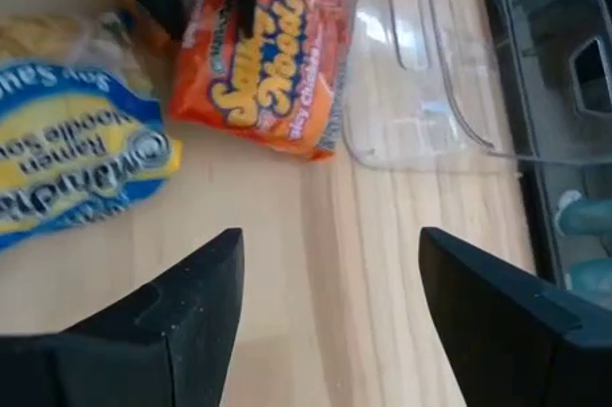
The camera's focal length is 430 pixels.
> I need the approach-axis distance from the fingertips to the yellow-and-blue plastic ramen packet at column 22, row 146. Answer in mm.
about 73 mm
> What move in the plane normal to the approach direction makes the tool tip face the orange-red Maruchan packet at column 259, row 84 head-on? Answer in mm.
left by 32 mm, up by 13 mm
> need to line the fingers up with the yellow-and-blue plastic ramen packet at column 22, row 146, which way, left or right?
left
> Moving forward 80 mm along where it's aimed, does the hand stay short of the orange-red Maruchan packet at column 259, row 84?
yep
